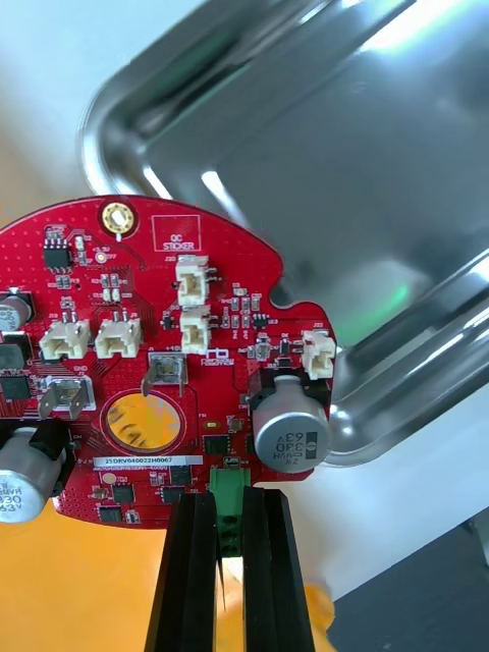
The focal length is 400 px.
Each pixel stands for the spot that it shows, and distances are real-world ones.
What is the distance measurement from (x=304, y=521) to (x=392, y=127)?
27.1 centimetres

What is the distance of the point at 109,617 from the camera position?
28.6cm

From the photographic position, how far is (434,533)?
0.299 m

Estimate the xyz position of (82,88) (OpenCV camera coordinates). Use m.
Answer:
(-0.087, -0.129, 0.225)

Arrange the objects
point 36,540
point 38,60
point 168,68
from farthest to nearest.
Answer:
1. point 36,540
2. point 38,60
3. point 168,68

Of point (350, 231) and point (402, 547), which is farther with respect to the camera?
point (402, 547)

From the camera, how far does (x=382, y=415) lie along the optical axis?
25.3 cm

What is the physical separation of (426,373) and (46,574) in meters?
0.294

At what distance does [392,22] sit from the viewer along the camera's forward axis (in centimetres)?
22.4

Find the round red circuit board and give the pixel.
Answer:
[153,347]

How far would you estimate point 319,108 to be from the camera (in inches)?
9.09

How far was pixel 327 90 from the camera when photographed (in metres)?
0.229

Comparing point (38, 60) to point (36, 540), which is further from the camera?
point (36, 540)

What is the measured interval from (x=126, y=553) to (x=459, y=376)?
0.846 feet

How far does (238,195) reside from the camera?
9.41 inches

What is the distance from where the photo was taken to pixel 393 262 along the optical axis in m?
0.251

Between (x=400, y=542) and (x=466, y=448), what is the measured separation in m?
0.087

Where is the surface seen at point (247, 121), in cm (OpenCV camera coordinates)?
(0.7, -11.2, 23.0)
